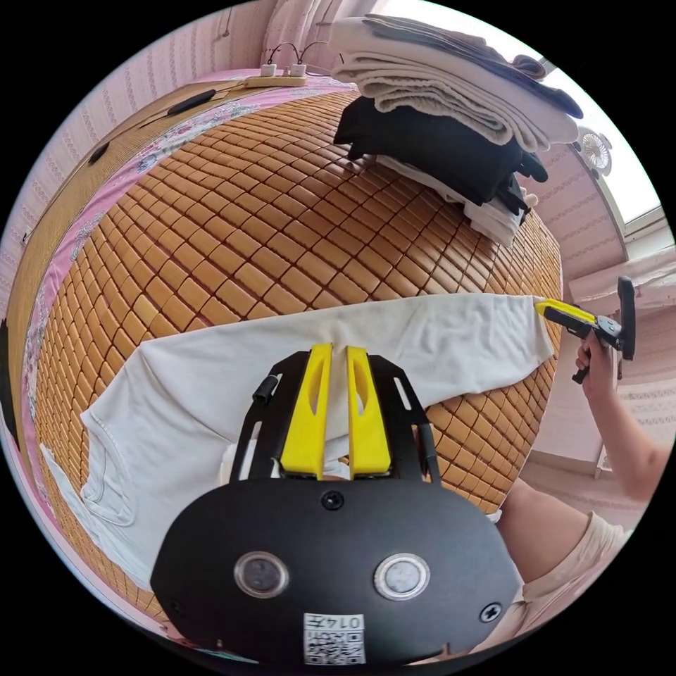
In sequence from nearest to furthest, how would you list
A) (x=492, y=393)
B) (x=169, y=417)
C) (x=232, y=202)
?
(x=169, y=417), (x=232, y=202), (x=492, y=393)

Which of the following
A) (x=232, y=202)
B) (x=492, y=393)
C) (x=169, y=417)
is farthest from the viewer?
(x=492, y=393)

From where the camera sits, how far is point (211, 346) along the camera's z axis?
0.189 m

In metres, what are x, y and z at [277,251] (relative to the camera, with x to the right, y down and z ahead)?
(-0.075, -0.113, 0.217)

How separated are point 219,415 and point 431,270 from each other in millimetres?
328

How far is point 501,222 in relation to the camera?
0.753 feet

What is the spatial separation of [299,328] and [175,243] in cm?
21.2

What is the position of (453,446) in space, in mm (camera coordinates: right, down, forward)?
(165, 146, 239)

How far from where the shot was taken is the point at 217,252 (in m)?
0.201

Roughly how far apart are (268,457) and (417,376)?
8.41 inches

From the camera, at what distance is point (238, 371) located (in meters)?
0.194

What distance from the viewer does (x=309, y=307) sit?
21.8cm

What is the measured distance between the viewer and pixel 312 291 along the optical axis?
22.1 centimetres

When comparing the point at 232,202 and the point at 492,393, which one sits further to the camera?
the point at 492,393

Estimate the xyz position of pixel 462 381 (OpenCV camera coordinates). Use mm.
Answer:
(175, 51, 250)

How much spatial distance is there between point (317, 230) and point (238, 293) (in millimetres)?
127

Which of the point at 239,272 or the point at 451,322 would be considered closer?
the point at 239,272

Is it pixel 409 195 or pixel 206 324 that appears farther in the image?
pixel 409 195

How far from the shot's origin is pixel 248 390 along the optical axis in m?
0.193

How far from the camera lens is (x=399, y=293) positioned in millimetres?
245

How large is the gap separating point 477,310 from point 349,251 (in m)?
0.223

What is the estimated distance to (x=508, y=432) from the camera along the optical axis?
0.273 m

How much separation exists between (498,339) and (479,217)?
214mm
